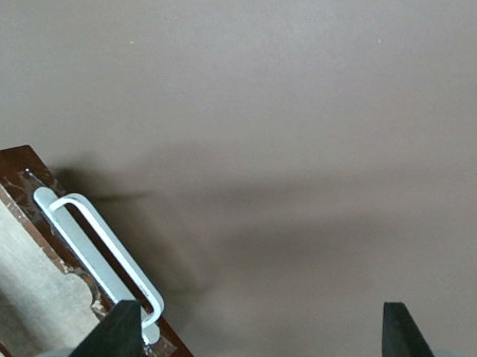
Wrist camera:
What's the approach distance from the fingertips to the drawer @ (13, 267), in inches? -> 11.2 in
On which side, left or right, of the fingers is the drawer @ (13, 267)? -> left
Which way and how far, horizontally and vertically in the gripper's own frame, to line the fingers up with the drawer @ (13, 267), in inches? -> left by 11.8 in; down by 4.8 in
